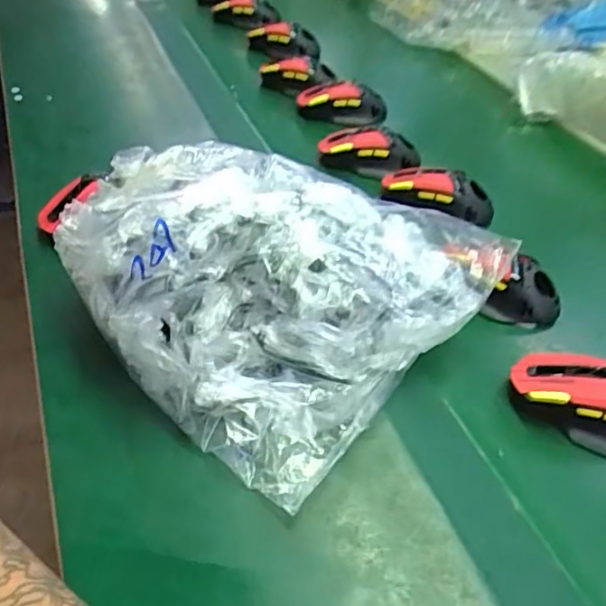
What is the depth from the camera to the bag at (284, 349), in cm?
49.0
